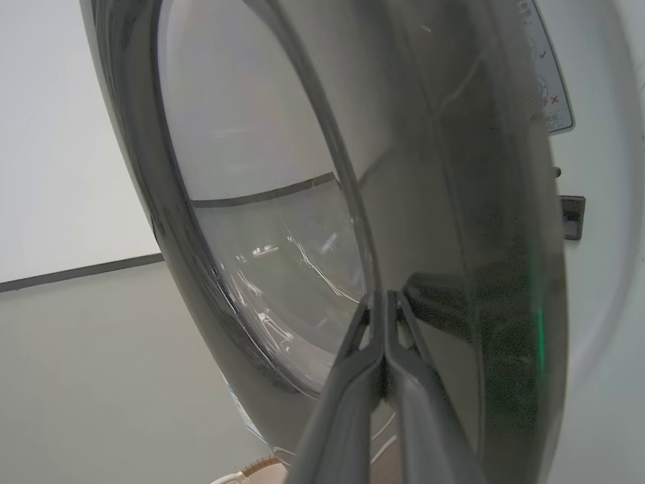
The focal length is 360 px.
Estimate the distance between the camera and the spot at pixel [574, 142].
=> Approximately 15.5 centimetres
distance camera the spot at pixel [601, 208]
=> Approximately 15.5 centimetres
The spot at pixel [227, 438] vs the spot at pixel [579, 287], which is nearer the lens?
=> The spot at pixel [579, 287]
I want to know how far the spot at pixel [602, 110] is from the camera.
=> Approximately 14.1 centimetres
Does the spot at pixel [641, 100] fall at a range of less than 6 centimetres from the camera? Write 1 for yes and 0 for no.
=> 0
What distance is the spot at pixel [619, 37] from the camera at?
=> Approximately 12.2 centimetres
